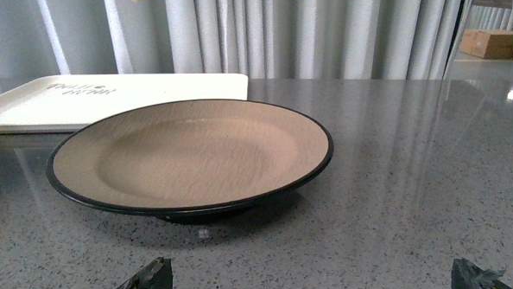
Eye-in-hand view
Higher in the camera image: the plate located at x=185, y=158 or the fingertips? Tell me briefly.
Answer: The plate located at x=185, y=158 is higher in the camera image.
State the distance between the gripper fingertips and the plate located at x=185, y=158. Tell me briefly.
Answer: Close to 24.7 centimetres.
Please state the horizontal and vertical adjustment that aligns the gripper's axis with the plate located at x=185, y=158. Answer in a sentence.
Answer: Move the gripper 9.4 centimetres left and 6.6 centimetres down.
